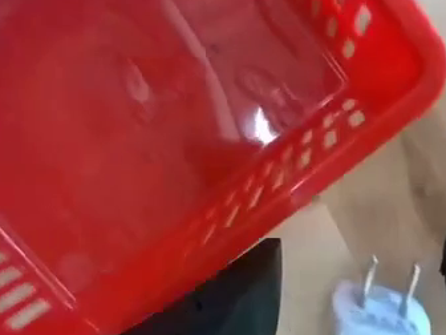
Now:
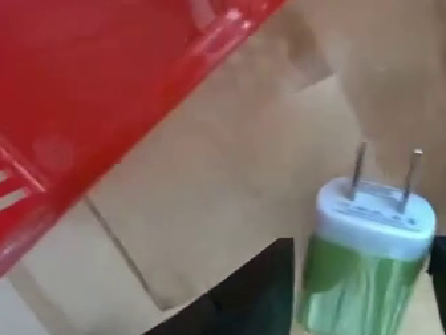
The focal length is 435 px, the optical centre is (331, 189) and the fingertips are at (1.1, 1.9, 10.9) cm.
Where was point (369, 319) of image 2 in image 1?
out of view
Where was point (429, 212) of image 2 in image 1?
[425, 318]
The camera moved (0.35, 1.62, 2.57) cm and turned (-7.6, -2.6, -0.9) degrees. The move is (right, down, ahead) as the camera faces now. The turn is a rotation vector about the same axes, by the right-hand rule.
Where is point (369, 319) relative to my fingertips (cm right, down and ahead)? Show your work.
Match in image 1: out of view, so can't triangulate
Depth ≈ 10.3 cm
Right of the camera = (x - centre x) × depth / focal length = (369 - 331) × 10.3 / 435 = 0.9 cm
Down from the camera = (y - centre y) × depth / focal length = (319 - 189) × 10.3 / 435 = 3.1 cm
Offset = (right, down, depth) - fingertips = (0.9, 3.1, 10.3) - (1.1, 1.9, 10.9) = (-0.2, 1.2, -0.6) cm
Between the fingers? yes
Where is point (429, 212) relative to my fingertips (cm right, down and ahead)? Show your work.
Match in image 1: (425, 318)
Lens distortion: small
With the camera's turn undone = (425, 318) rotated by (7.6, 2.6, 0.9) degrees = (441, 260)
Parallax in y = 260 - 212 = 48 px
Pixels from centre = 260 - 189 = 71 px
Depth = (focal length × move down - pixels from centre × move ahead) / parallax = (435 × 1.62 - 71 × 2.57) / 48 = (704.7 - 182.47) / 48 = 522.23 / 48 = 10.9 cm
Right of the camera = (x - centre x) × depth / focal length = (429 - 331) × 10.9 / 435 = 2.5 cm
Down from the camera = (y - centre y) × depth / focal length = (212 - 189) × 10.9 / 435 = 0.6 cm
Offset = (right, down, depth) - fingertips = (2.5, 0.6, 10.9) - (1.1, 1.9, 10.9) = (1.4, -1.3, 0.0) cm
Between the fingers? maybe
